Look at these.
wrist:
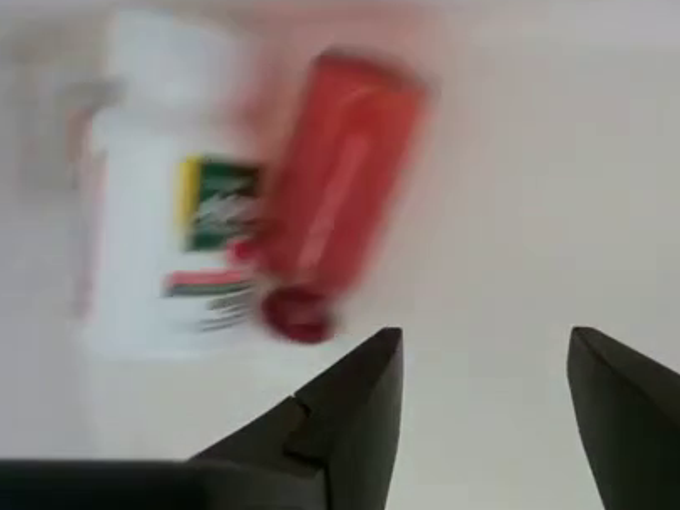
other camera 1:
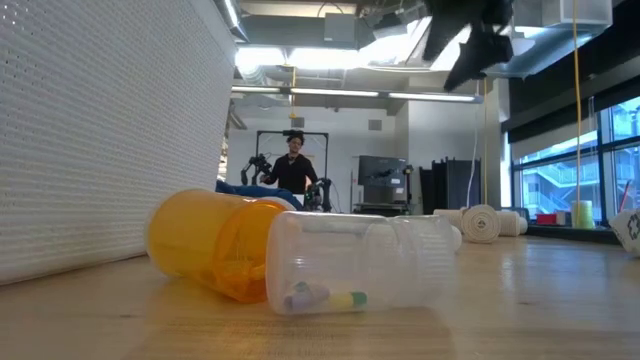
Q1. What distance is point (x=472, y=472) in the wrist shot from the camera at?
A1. about 22.1 cm

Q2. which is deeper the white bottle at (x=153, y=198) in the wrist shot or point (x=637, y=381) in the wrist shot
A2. the white bottle at (x=153, y=198) in the wrist shot

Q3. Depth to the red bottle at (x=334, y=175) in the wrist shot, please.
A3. about 18.0 cm

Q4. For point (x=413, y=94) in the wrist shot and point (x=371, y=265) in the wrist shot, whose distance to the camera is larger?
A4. point (x=371, y=265) in the wrist shot

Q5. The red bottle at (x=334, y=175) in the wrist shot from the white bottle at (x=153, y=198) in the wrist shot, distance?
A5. about 5.8 cm

